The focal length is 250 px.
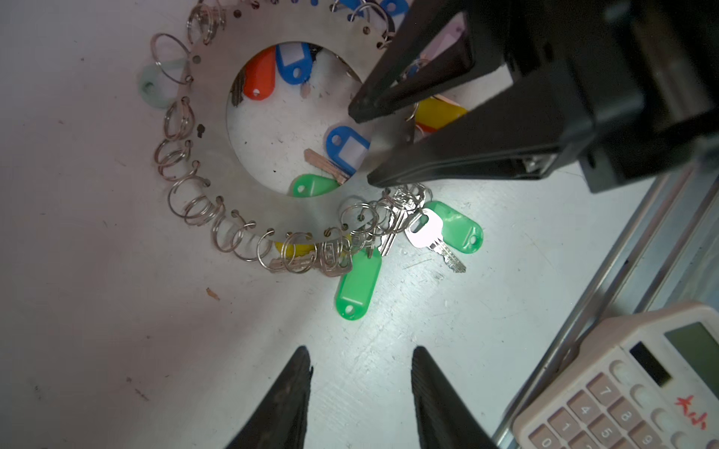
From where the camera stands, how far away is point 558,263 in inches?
7.44

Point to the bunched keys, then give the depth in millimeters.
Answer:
(392,222), 171 millimeters

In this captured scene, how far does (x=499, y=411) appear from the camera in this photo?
0.183m

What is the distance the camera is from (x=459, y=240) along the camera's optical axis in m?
0.177

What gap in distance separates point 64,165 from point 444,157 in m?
0.208

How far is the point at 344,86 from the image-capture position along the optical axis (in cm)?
16.6

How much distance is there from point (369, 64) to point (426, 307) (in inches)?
6.07

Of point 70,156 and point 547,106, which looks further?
point 70,156

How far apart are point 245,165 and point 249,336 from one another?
0.333 feet

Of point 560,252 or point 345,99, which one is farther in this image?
point 560,252

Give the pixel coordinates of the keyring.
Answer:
(210, 128)

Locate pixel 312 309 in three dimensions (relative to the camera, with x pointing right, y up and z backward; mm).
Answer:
(-33, -55, -165)

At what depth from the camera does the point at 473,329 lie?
0.180 meters

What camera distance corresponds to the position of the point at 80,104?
0.477 ft

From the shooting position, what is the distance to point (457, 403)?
0.068 metres

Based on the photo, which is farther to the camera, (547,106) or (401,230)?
(401,230)

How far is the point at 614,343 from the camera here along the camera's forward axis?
167mm

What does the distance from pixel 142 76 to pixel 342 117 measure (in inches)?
4.73

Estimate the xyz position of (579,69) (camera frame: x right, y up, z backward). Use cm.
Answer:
(5.4, 3.5, -6.3)
